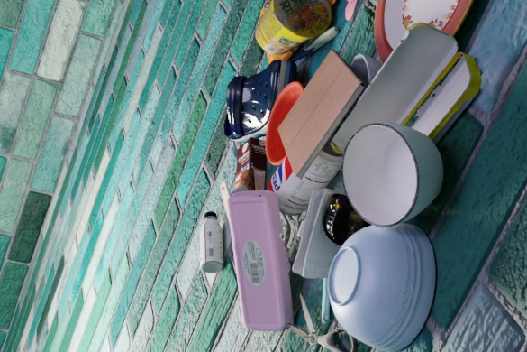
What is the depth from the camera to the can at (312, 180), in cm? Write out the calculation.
Edges: (341, 152), (283, 213)
Physical size parallel to the image plane ≈ 11.7 cm
Size in pixels = √((341 − 283)² + (213 − 152)²) = 84 px
Focal length ≈ 830 px
Depth = focal length × physical size ÷ size in pixels = 830 × 11.7 ÷ 84 = 115.6 cm
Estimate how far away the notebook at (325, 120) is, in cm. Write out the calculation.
Edges: (350, 67), (284, 163)
Physical size parallel to the image plane ≈ 15.5 cm
Size in pixels = √((350 − 284)² + (163 − 67)²) = 116 px
Depth = focal length × physical size ÷ size in pixels = 830 × 15.5 ÷ 116 = 110.9 cm
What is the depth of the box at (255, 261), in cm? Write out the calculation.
Edges: (251, 191), (269, 331)
Physical size parallel to the image plane ≈ 20.3 cm
Size in pixels = √((269 − 251)² + (331 − 191)²) = 141 px
Depth = focal length × physical size ÷ size in pixels = 830 × 20.3 ÷ 141 = 119.5 cm
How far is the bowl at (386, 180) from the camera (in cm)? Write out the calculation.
Edges: (390, 124), (390, 226)
Physical size parallel to the image plane ≈ 11.3 cm
Size in pixels = 226 − 124 = 102 px
Depth = focal length × physical size ÷ size in pixels = 830 × 11.3 ÷ 102 = 92.0 cm
